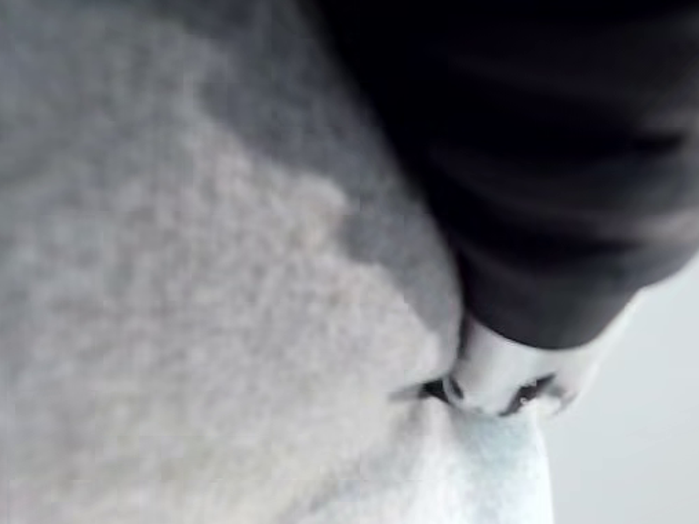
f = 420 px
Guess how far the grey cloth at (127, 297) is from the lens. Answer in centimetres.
5.4
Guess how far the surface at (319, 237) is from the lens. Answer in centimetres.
6.5
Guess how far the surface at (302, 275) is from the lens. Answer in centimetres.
6.5
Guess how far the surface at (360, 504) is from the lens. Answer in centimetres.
8.3
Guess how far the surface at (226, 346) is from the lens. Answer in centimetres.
6.1
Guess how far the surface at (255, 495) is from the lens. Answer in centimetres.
7.0
